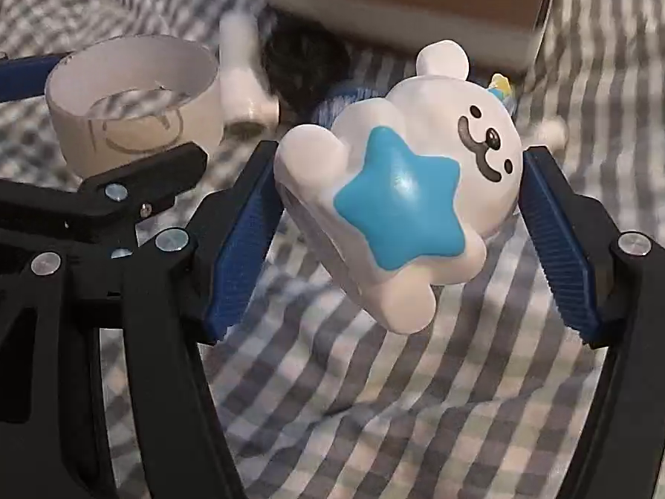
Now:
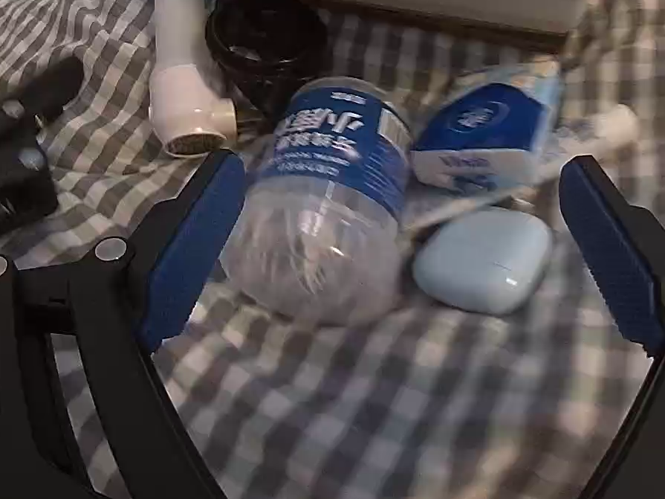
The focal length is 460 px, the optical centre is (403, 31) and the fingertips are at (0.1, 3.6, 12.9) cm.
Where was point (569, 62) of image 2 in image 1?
[524, 93]
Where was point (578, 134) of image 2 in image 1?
[523, 140]
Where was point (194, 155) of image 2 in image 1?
[246, 136]
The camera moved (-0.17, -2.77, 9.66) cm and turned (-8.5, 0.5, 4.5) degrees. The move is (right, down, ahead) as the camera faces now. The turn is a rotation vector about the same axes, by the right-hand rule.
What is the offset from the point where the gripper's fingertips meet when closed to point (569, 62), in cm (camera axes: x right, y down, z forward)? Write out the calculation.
Match in image 1: (524, 93)
Lens distortion: too large to triangulate
Depth by eye ≈ 24.3 cm
Right of the camera ≈ 9.2 cm
Down from the camera ≈ 1.7 cm
From the fingertips = (right, down, depth) − fingertips = (9.2, 1.7, 24.3) − (0.1, 3.6, 12.9) = (9.1, -1.9, 11.4) cm
Would the fingertips close on that exact spot? no
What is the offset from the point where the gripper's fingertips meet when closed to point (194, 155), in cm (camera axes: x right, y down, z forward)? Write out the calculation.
Match in image 1: (246, 136)
Lens distortion: large, but it mostly cancels out here
With the camera's turn undone = (246, 136) rotated by (8.5, -0.5, -4.5) degrees = (251, 78)
Shift in y = 78 − 155 = -77 px
Pixels from centre = 78 − 31 = 47 px
Depth = (focal length × move down − pixels from centre × move ahead) ÷ shift = (460 × (-2.77) − 47 × 9.66) ÷ (-77) = (-1274.2 − 454.02) ÷ (-77) = -1728.22 ÷ (-77) = 22.4 cm
Right of the camera ≈ -11.4 cm
Down from the camera ≈ 6.6 cm
From the fingertips = (right, down, depth) − fingertips = (-11.4, 6.6, 22.4) − (0.1, 3.6, 12.9) = (-11.5, 3.0, 9.5) cm
Would the fingertips close on that exact spot? no
